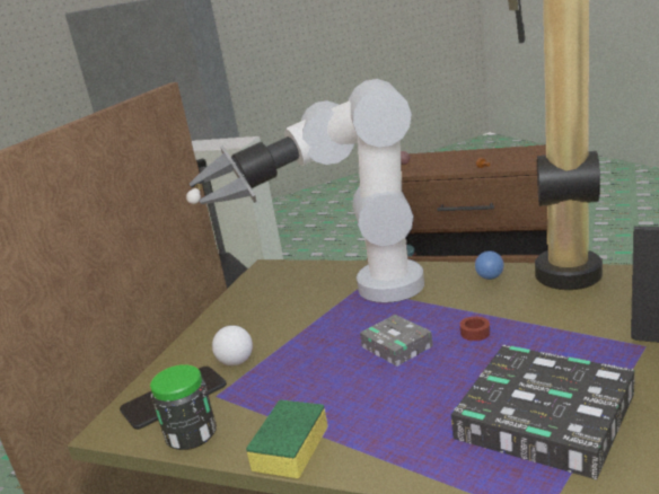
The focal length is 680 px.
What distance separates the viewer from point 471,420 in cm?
85.8

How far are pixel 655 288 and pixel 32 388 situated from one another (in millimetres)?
960

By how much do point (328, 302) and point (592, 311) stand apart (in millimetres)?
466

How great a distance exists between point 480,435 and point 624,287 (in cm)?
48.8

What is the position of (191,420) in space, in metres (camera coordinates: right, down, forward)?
(-0.191, 0.239, 0.928)

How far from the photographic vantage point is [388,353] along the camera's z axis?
1.071 metres

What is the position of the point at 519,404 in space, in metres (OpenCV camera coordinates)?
(0.242, 0.201, 0.871)

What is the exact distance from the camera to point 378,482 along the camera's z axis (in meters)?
0.837

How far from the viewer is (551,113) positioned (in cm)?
112.2

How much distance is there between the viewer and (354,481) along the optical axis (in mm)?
844

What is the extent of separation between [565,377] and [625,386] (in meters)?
0.073

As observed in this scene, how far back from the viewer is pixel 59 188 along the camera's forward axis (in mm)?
1134

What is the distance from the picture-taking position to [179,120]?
1458 millimetres

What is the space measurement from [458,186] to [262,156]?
906 mm

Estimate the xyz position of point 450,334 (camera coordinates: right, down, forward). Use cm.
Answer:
(20.0, 14.5, 113.0)

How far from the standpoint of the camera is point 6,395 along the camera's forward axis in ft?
3.377

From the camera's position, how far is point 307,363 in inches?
43.77
